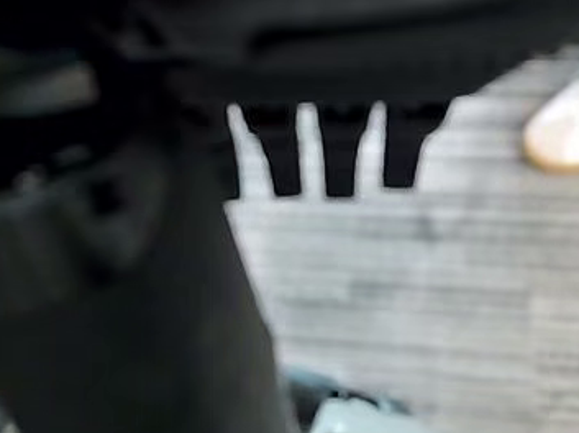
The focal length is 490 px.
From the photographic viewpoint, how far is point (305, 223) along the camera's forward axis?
2.036 feet

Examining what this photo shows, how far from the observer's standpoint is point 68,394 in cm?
7.5

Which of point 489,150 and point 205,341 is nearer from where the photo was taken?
point 205,341

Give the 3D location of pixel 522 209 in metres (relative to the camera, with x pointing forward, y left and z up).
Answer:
(0.570, -0.278, 0.008)

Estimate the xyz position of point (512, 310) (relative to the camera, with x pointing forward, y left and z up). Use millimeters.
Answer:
(541, -250, -107)

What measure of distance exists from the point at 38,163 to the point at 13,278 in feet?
0.048

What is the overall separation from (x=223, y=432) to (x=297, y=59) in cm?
6.3

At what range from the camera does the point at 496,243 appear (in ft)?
1.855

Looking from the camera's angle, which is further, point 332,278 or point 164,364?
point 332,278

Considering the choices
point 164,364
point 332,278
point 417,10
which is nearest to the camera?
point 417,10

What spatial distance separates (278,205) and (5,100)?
1.874ft

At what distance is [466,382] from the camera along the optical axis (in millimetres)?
531

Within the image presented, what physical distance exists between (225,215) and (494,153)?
1.913 feet

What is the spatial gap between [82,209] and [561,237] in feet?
1.955

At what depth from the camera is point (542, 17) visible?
0.054 metres

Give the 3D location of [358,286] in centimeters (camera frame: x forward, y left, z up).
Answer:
(58.5, -8.1, -8.3)

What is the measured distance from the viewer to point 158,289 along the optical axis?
71mm

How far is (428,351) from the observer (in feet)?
1.800

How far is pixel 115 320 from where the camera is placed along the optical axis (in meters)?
0.070

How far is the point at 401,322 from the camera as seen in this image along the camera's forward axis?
22.19 inches

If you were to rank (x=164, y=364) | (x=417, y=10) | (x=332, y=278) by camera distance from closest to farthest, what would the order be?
(x=417, y=10), (x=164, y=364), (x=332, y=278)

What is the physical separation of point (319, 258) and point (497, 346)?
0.226 meters

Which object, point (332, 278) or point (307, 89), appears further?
point (332, 278)
